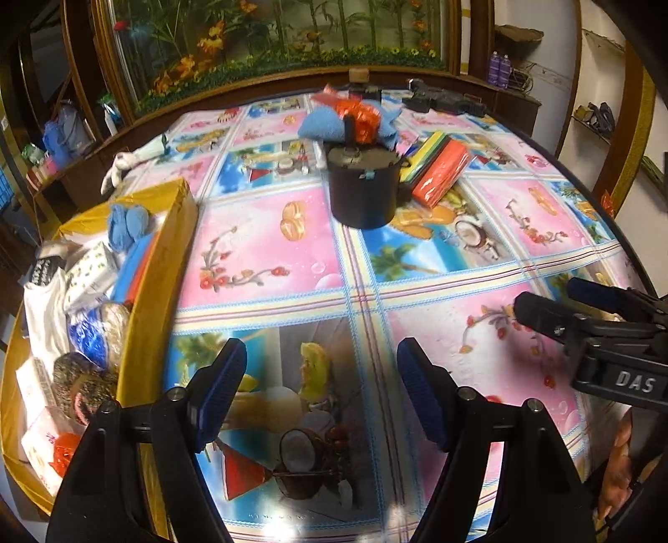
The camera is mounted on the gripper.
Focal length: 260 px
**What's the range from the camera to pixel (x=365, y=56)? Give it in inches. Round it. Reply in plain English.**
Roughly 37 inches from the viewpoint.

**what is distance between the dark pot @ (x=362, y=188) and pixel (x=499, y=310)
Give it in inches. Round it. Reply in plain English.**
Approximately 5 inches.

**Point to a yellow box, then give the depth in inches.**
(x=155, y=267), 6 inches

**which of pixel (x=459, y=107) and pixel (x=342, y=178) does the camera see from farther away
Reply in plain English.**
I think pixel (x=459, y=107).

